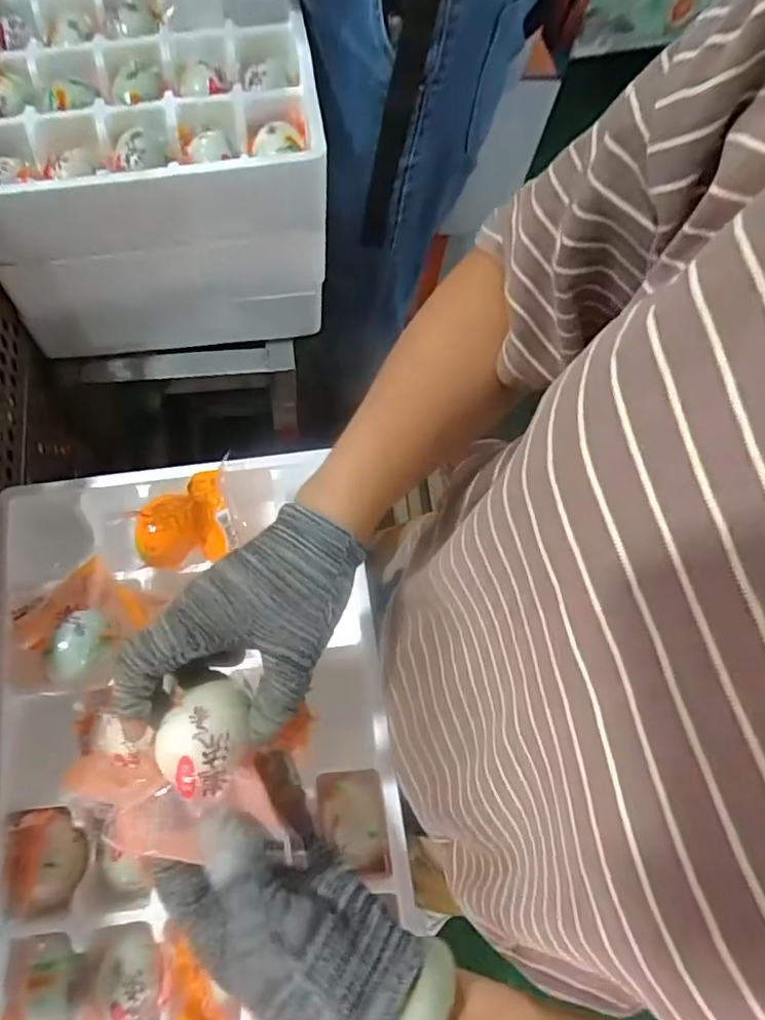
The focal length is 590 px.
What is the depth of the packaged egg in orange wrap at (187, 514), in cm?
46.6
